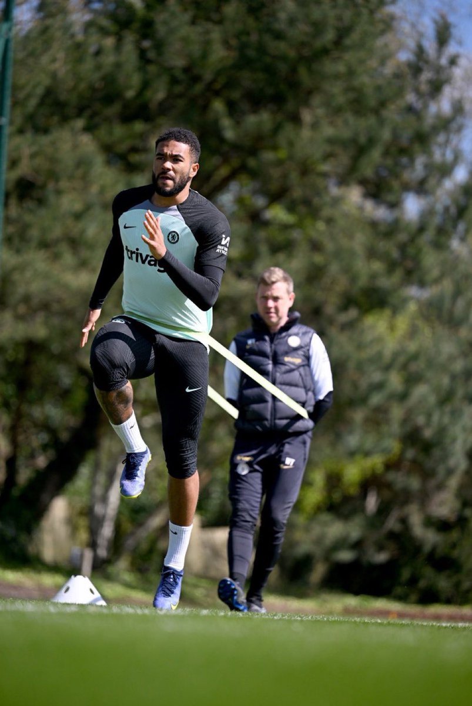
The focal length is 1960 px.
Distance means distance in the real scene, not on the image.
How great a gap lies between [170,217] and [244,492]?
3179 mm

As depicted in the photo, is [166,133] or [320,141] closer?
[166,133]

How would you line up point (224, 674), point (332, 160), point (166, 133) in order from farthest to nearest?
point (332, 160)
point (166, 133)
point (224, 674)

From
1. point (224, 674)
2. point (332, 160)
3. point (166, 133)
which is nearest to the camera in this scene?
point (224, 674)

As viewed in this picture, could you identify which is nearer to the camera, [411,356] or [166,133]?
[166,133]

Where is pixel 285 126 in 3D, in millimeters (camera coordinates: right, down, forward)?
(849, -3849, 33312)

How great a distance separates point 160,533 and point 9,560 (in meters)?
7.26

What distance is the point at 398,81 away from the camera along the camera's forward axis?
34.7 meters

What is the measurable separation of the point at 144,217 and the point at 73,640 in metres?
4.37

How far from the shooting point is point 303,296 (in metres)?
33.7

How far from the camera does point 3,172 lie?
77.2ft

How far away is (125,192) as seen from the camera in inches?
387

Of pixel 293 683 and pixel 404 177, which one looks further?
pixel 404 177

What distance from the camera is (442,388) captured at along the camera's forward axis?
36.1 m

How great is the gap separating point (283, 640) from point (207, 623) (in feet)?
1.10

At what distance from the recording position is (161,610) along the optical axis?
6.87m

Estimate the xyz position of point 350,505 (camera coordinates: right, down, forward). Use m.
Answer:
(2.66, 3.54, 45.47)

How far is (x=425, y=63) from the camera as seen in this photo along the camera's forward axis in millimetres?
35406

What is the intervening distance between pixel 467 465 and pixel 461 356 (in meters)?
3.18

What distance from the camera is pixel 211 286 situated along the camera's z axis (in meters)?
9.19

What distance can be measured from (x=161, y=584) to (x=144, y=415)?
24.4 m

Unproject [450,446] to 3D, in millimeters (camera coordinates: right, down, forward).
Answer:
(4072, 1768, 37219)

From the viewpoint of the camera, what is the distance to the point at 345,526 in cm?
4191
